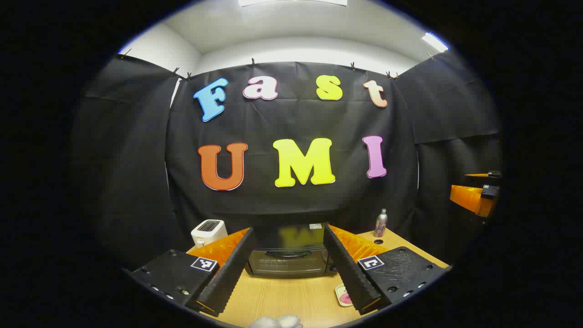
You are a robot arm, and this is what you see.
the surface at (311, 97) depth (from camera) (meters) = 0.801
proximity winner the small bottle at (380, 222) vs the surface at (398, 127) = small bottle at (380, 222)
the surface at (186, 145) vs the white toaster at (208, 231) closest = white toaster at (208, 231)
how much farther the surface at (337, 180) is than the surface at (383, 230) (meters) = 0.216
measured depth of the surface at (253, 71) (meters) = 0.781
the surface at (311, 87) z-depth (meters) = 0.800
